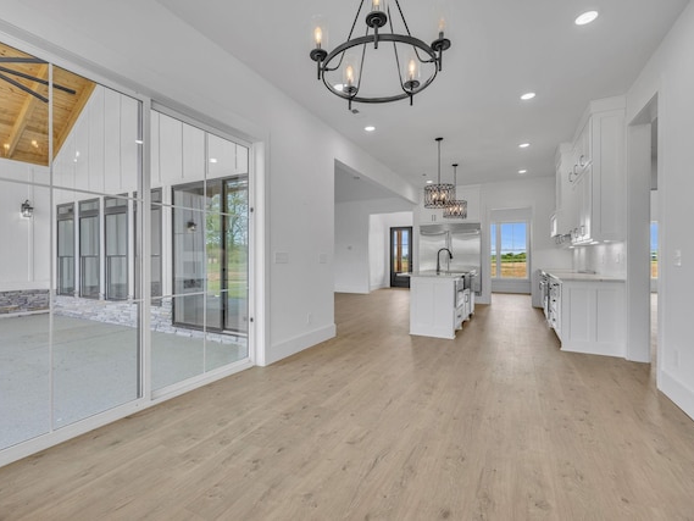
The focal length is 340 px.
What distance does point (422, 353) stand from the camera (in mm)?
4180

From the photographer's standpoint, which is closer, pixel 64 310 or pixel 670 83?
pixel 64 310

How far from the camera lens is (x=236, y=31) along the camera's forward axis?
287cm

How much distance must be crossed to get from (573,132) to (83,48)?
5972mm

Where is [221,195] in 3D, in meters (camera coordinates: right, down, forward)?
(-1.25, -0.64, 3.37)

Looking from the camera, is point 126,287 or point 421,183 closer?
point 126,287

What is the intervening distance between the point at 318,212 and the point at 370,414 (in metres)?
2.78

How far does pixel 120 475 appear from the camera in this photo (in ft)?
5.87

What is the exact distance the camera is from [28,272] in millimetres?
1983

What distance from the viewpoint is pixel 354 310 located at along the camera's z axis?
7642 millimetres

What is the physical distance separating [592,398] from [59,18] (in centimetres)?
462

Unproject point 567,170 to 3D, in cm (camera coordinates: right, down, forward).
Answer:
(364, -149, 573)

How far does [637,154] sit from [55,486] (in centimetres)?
573

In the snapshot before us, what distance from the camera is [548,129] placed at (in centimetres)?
515

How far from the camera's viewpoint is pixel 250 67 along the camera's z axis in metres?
3.42

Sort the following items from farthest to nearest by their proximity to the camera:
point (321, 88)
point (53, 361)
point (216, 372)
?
point (321, 88) → point (216, 372) → point (53, 361)

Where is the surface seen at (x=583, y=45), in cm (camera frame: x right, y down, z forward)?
(209, -190, 307)

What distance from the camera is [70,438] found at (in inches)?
83.3

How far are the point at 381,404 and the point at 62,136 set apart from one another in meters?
2.88

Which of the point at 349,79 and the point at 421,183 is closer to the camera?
the point at 349,79

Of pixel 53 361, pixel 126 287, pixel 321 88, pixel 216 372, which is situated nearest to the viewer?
pixel 53 361

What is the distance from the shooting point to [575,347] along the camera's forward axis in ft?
13.9

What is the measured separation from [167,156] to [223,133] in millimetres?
692
